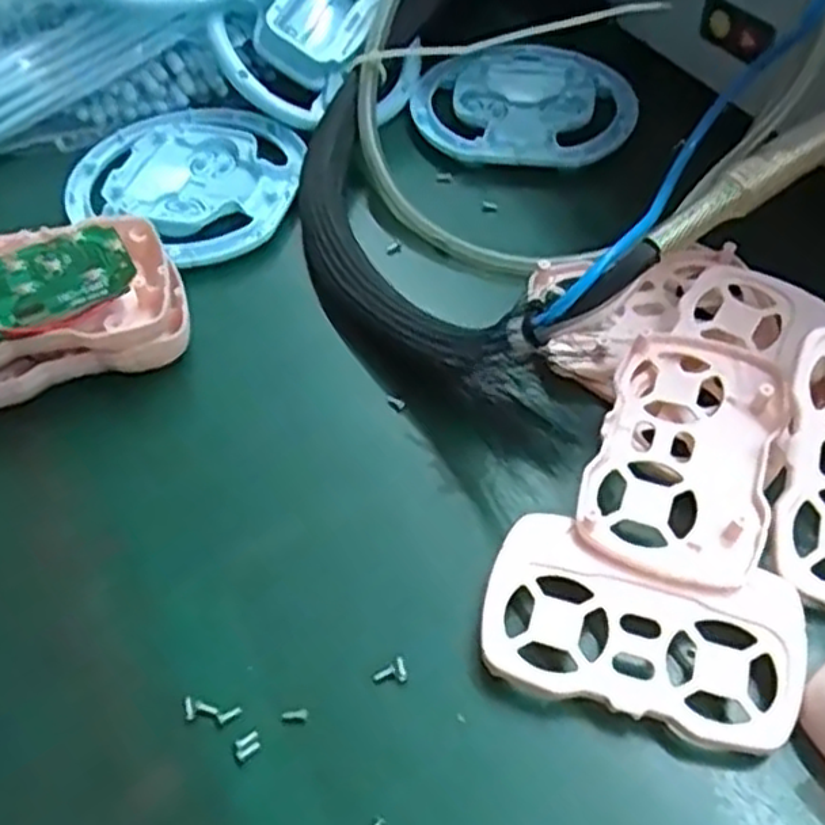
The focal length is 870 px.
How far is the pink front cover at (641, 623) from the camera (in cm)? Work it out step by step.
Edge pixels: (485, 592), (806, 679)
True span ≈ 9.6 cm
Span in the image = √((806 − 485)² + (679 − 592)²) = 333 px
Distance from the camera = focal length × true span / span in the image = 870 × 9.6 / 333 = 25.1 cm
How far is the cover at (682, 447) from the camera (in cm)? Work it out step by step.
Edge pixels: (710, 342), (664, 580)
True span ≈ 7.8 cm
Span in the image = √((710 − 664)² + (580 − 342)²) = 242 px
Distance from the camera = focal length × true span / span in the image = 870 × 7.8 / 242 = 28.0 cm
